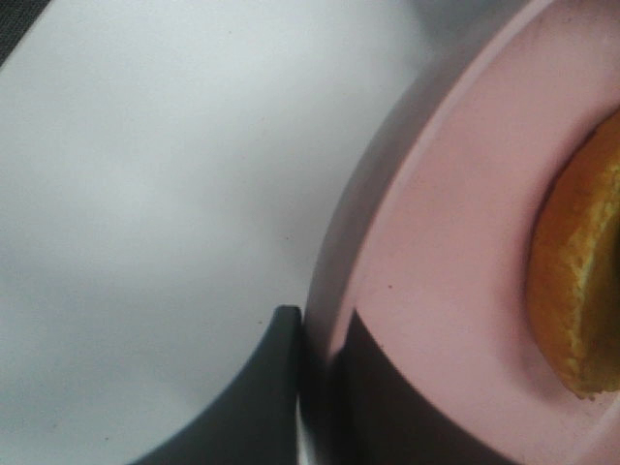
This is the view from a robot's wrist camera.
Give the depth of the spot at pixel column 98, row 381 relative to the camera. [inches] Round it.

about 8 inches

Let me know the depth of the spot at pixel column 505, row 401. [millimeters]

about 163 millimeters

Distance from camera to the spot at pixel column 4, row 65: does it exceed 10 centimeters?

yes

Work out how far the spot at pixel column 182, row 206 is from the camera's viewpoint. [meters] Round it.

about 0.21 meters

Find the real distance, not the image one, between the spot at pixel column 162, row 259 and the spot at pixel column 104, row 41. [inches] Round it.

about 4 inches

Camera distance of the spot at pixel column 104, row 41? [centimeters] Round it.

about 18 centimeters

